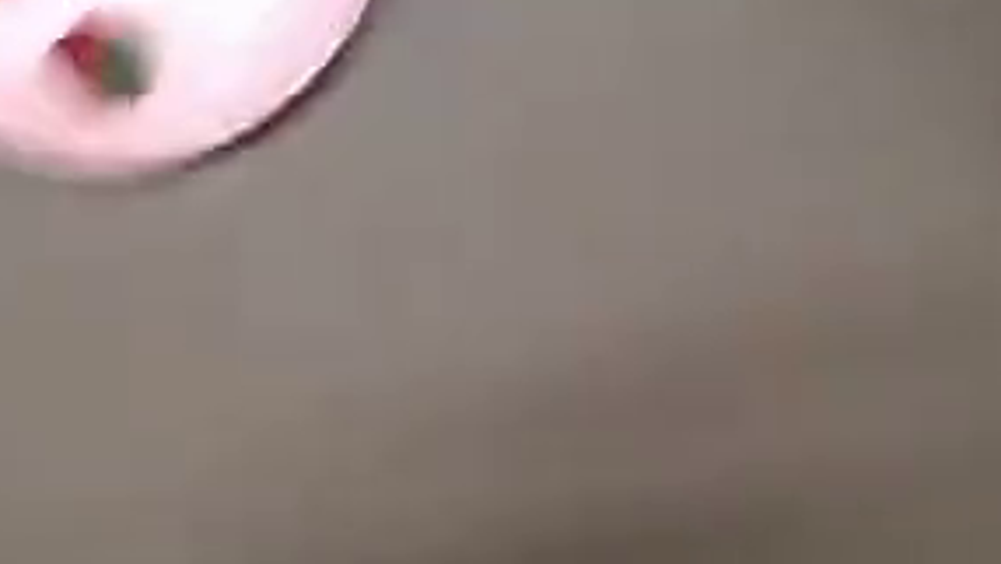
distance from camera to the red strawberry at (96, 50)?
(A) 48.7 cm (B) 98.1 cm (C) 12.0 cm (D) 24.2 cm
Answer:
A
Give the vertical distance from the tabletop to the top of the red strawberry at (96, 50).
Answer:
1.6 cm
